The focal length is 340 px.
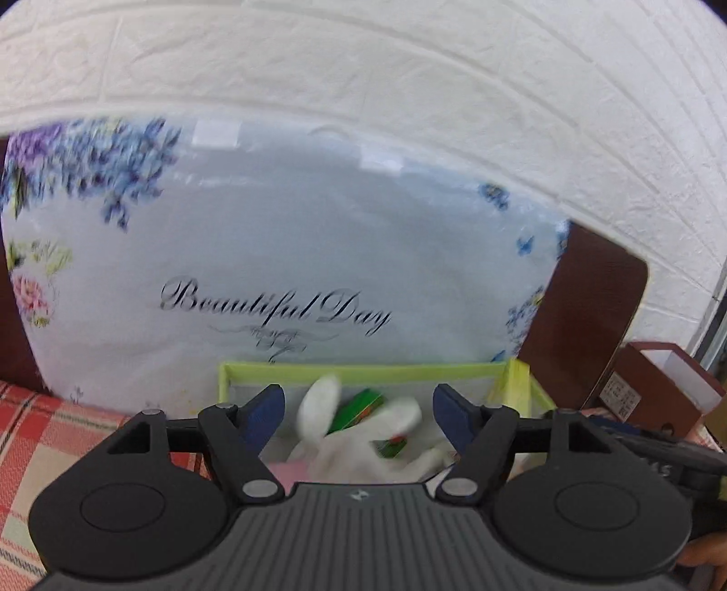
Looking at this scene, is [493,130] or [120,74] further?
[493,130]

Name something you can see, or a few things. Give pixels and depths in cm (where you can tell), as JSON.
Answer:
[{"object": "brown open box", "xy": [658, 390]}, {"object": "white rubber glove", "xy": [355, 436], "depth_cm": 22.9}, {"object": "lime-green open box", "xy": [363, 371], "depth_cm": 25.9}, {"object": "green packet", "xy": [358, 404], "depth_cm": 25.5}]

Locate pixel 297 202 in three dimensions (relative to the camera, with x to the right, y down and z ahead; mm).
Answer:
(-39, -67, 205)

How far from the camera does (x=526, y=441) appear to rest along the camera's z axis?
0.085m

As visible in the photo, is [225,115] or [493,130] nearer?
[225,115]

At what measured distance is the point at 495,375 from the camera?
31.1 cm

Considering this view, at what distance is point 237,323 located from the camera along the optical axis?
23.7 cm

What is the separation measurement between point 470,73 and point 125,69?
0.828 ft

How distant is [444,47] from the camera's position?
186mm

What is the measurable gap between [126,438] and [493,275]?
0.879 feet

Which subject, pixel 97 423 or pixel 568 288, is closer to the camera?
pixel 97 423

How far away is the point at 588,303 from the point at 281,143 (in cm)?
34.1

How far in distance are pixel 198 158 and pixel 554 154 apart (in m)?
0.286

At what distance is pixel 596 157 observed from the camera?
0.826 ft

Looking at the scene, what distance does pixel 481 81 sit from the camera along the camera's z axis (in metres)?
0.204

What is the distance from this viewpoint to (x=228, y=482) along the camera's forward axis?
62mm

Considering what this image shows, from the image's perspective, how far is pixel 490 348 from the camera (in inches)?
12.00

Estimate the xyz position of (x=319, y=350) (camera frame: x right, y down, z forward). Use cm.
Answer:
(-3.1, 3.4, 26.3)
